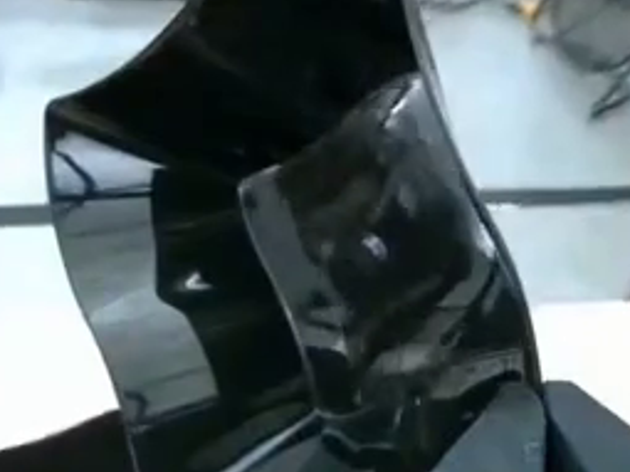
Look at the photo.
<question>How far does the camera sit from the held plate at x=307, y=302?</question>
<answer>Somewhere near 0.144 metres.</answer>
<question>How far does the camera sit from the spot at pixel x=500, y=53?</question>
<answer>Somewhere near 2.777 metres.</answer>
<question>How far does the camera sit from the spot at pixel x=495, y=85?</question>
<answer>Somewhere near 2.600 metres.</answer>
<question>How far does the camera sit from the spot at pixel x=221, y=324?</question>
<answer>Somewhere near 0.158 metres.</answer>
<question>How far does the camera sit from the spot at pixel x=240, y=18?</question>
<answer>Somewhere near 0.144 metres.</answer>
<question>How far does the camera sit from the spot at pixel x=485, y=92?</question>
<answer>Somewhere near 2.565 metres.</answer>
